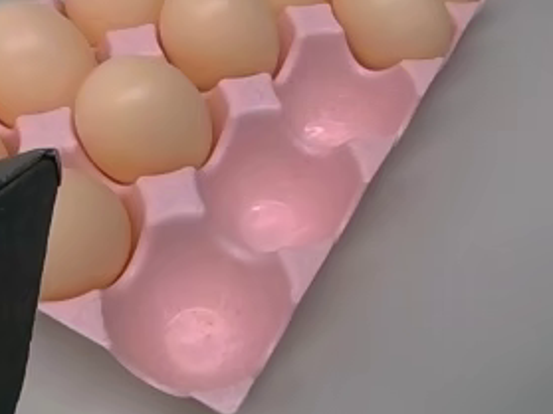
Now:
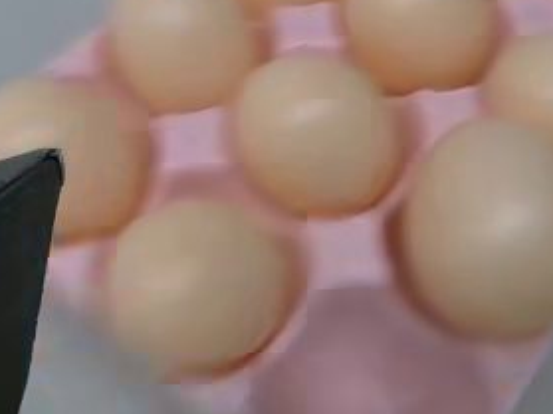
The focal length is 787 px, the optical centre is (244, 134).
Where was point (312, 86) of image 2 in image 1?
[135, 76]
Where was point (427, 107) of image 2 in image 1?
[229, 90]
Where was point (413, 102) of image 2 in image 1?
[218, 88]
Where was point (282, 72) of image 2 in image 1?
[114, 66]
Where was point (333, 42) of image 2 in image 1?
[153, 52]
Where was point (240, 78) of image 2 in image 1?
[82, 83]
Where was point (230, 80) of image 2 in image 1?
[74, 85]
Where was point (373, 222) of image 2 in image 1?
[191, 172]
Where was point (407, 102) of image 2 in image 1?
[214, 90]
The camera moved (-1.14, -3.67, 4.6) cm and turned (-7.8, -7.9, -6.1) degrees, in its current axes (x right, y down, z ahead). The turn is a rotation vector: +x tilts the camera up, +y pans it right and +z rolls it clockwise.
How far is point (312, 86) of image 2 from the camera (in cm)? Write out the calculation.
In image 1: (135, 76)
Lens distortion: small
With the camera's turn undone = (135, 76) rotated by (7.8, 7.9, 6.1) degrees = (256, -38)
Disparity in y = -38 - 86 = -124 px
Pixels from centre = -38 - 134 = -172 px
Depth = (focal length * move down - pixels from centre * move ahead) / disparity = (787 * (-3.67) - (-172) * 4.6) / (-124) = (-2888.29 - (-791.2)) / (-124) = -2097.09 / (-124) = 16.9 cm
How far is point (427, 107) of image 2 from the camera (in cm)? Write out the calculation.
In image 1: (229, 90)
Lens distortion: small
With the camera's turn undone = (229, 90) rotated by (7.8, 7.9, 6.1) degrees = (349, -15)
Disparity in y = -15 - 107 = -122 px
Pixels from centre = -15 - 134 = -149 px
Depth = (focal length * move down - pixels from centre * move ahead) / disparity = (787 * (-3.67) - (-149) * 4.6) / (-122) = (-2888.29 - (-685.4)) / (-122) = -2202.89 / (-122) = 18.1 cm
